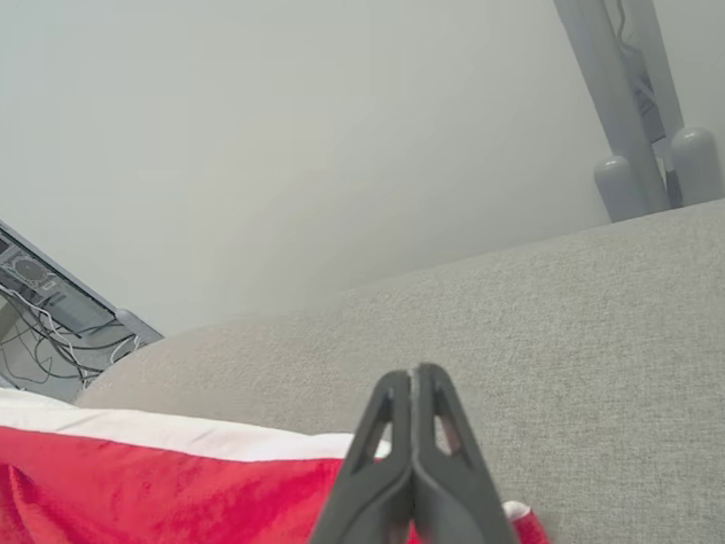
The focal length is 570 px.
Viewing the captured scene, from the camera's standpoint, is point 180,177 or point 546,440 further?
point 180,177

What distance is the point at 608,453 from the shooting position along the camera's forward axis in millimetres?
223

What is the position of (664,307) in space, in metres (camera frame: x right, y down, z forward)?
(0.149, 0.017, 0.264)

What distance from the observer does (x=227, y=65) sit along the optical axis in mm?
610

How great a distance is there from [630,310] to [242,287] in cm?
67.3

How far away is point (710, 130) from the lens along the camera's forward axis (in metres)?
0.50

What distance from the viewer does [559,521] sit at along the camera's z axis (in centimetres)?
21.4

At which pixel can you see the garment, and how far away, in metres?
(132, 530), 0.218 metres

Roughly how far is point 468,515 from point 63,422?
213mm

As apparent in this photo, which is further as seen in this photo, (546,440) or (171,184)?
(171,184)

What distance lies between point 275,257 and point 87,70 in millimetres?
316

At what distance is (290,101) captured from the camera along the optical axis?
0.62 m

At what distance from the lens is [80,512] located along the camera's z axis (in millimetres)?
221

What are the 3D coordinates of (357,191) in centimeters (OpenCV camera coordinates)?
(-0.6, -9.9, 68.8)

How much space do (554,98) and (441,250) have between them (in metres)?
0.25

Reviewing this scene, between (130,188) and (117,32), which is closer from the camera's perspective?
(117,32)

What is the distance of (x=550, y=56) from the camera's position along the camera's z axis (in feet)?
1.65

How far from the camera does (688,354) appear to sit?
0.24m
